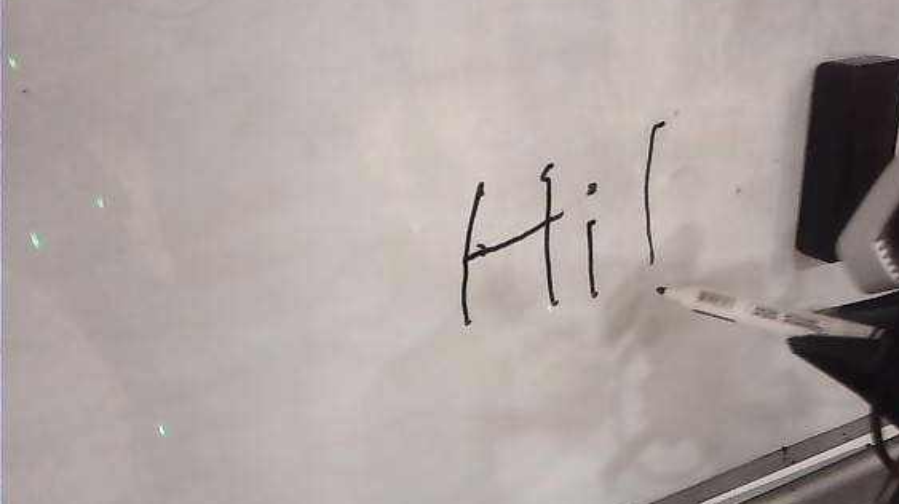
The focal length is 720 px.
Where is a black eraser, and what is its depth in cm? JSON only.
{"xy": [856, 91], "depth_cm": 41.9}
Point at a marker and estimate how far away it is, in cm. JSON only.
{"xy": [700, 300], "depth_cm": 40.8}
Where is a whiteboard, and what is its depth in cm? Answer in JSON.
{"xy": [264, 99], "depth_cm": 30.5}
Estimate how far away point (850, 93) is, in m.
0.420
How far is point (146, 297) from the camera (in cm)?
31.4
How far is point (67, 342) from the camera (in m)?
0.307
